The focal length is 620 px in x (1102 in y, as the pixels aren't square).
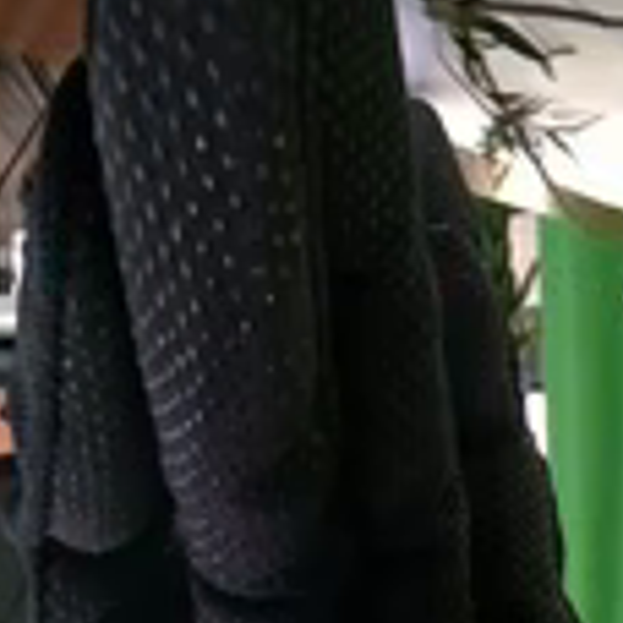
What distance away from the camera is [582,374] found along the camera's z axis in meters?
1.402

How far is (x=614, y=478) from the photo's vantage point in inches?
53.51

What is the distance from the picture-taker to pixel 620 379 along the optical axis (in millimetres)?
1355

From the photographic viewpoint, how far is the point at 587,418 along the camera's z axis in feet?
4.574

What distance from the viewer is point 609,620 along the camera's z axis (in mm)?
1362

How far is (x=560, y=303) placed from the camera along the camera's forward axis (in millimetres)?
1442

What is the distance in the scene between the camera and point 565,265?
1436 millimetres
